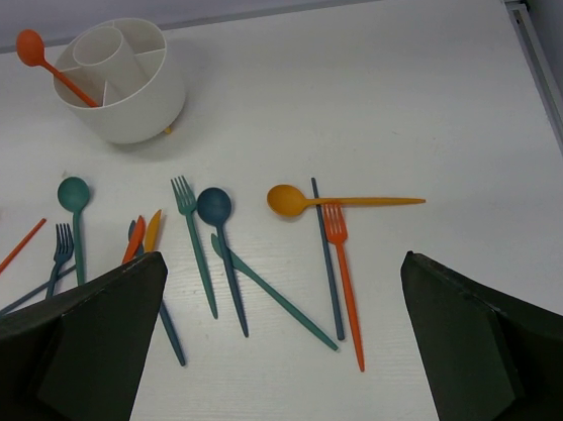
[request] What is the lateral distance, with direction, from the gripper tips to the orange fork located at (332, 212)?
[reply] From here, 56 mm right.
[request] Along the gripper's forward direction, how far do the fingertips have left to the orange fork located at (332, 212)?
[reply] That'd be 207 mm.
